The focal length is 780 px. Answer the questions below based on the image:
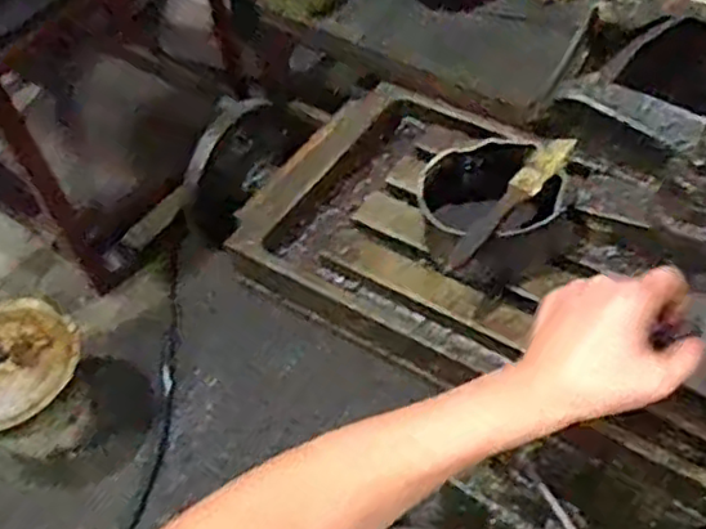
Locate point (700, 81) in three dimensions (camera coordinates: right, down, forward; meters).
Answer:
(0.357, -0.187, 0.787)

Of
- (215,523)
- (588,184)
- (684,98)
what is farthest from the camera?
(684,98)

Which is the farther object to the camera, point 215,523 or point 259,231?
point 259,231

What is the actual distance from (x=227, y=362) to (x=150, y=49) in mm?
962

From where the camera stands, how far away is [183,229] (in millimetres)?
1781

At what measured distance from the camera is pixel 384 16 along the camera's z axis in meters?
1.648

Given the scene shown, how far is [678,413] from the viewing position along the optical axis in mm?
516

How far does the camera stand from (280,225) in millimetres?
676

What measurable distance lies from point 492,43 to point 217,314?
0.810 meters

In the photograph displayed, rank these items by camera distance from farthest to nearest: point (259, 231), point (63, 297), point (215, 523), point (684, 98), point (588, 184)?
point (63, 297)
point (684, 98)
point (259, 231)
point (588, 184)
point (215, 523)

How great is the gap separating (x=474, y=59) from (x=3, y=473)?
1255 mm

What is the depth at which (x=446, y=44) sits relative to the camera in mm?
1663

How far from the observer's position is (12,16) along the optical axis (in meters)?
1.440

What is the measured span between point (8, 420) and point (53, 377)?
0.314ft

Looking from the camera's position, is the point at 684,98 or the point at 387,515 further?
the point at 684,98

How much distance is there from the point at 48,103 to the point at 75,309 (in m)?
0.709

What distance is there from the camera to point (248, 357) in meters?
1.592

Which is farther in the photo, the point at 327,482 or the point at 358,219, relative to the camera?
the point at 358,219

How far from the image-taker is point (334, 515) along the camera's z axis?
368mm

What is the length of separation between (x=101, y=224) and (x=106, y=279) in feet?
0.423

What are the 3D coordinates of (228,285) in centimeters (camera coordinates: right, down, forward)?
(-25.0, 4.3, 160.6)

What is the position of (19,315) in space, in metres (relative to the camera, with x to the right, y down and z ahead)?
(-0.605, 0.095, 1.462)

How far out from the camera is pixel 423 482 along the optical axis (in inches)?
15.52
